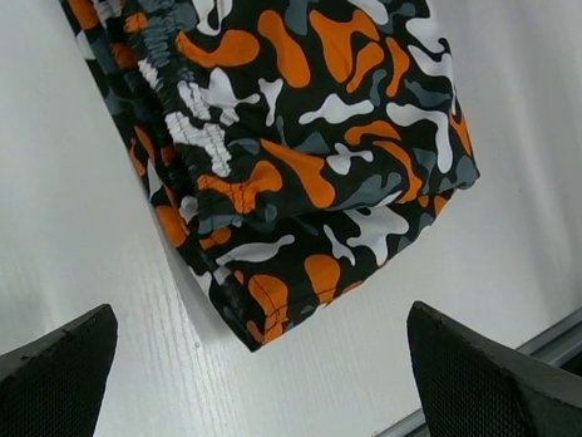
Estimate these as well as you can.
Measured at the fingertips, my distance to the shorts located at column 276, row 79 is 17 centimetres.
